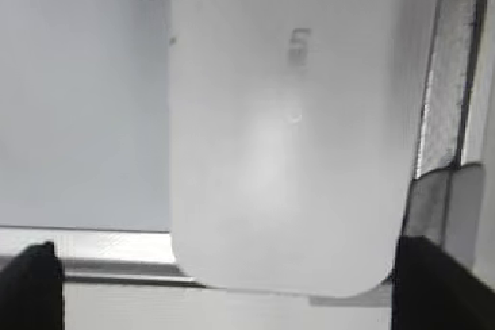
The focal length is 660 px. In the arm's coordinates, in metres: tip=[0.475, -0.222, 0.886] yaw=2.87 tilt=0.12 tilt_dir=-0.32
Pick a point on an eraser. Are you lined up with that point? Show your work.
Eraser: at (294, 75)
Spot straight below the gripper: (245, 160)
Offset right in the image ≈ 0.011 m
Offset up in the image ≈ 0.023 m
Image right, in the arm's axes = (cos(yaw), sin(yaw)) = (cos(2.87), sin(2.87)) = (-0.963, 0.268)
Image up, in the arm's axes = (-sin(yaw), cos(yaw)) = (-0.268, -0.963)
Move = offset right * image right + offset up * image up = 0.011 * (-0.963, 0.268) + 0.023 * (-0.268, -0.963) = (-0.017, -0.019) m
Target = tip + move = (0.475, -0.222) + (-0.017, -0.019) = (0.458, -0.241) m
Distance to move = sqrt((-0.017)^2 + (-0.019)^2) = 0.025 m
Lined up (within 0.02 m)? 0.025 >= 0.02, so no
